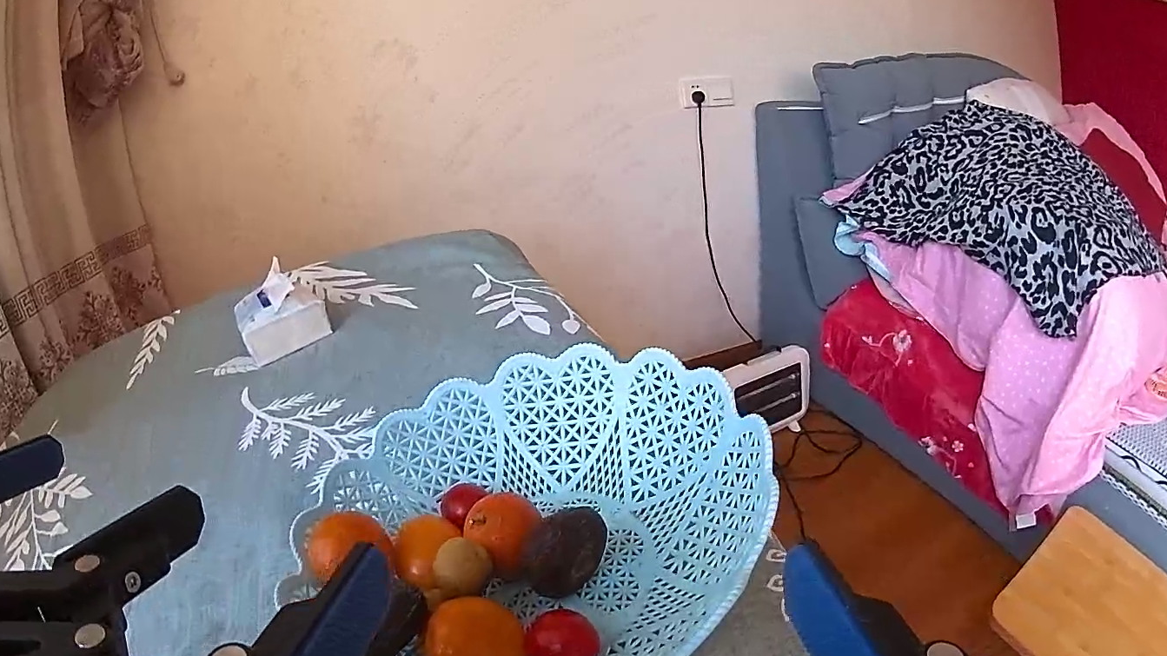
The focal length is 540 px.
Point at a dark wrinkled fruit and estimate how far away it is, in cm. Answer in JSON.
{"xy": [566, 548], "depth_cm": 20.9}
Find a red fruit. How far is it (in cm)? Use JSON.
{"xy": [560, 639], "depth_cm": 18.3}
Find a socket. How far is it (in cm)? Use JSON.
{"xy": [715, 86], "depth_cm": 131.4}
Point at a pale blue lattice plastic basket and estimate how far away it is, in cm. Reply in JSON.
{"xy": [647, 442], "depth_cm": 26.7}
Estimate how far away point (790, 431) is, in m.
1.44
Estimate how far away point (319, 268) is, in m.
0.66
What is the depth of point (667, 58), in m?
1.24
